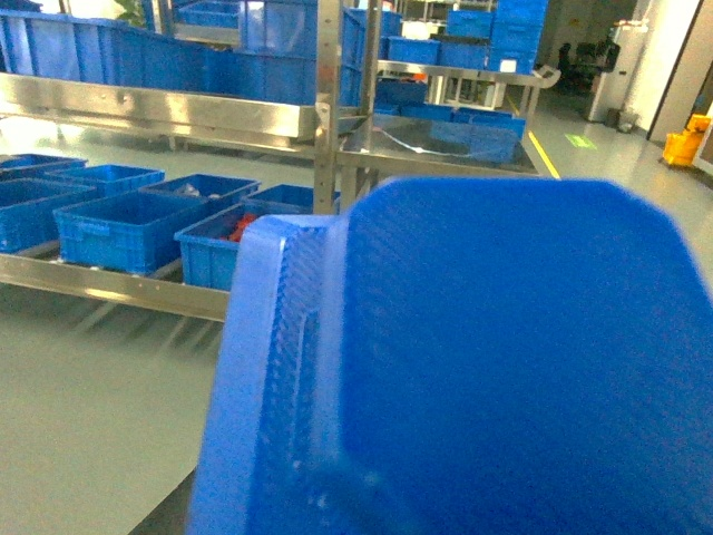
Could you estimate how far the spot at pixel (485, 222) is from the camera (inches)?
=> 2.5 inches
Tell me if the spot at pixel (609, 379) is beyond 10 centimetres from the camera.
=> nope
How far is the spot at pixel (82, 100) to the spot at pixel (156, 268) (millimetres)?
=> 534 millimetres
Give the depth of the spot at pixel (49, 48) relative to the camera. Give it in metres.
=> 1.120 metres
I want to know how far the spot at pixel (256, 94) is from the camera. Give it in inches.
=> 58.9 inches
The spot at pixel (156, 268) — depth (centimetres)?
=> 144.2 centimetres
